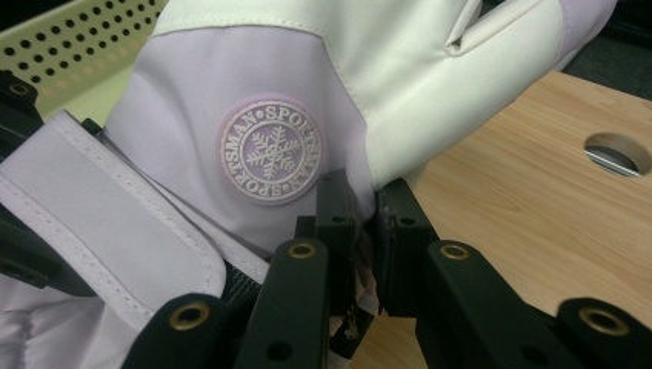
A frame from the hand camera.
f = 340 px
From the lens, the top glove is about eight centimetres away.
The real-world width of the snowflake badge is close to three centimetres.
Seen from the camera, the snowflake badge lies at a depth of nine centimetres.
